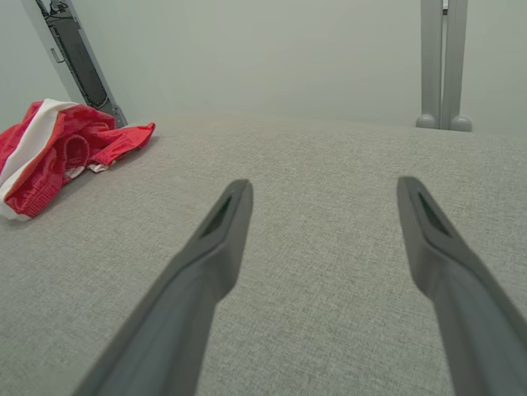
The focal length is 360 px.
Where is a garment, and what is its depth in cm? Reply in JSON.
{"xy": [44, 155], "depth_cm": 38.3}
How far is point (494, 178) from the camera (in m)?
0.31
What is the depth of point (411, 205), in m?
0.10
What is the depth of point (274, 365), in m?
0.20
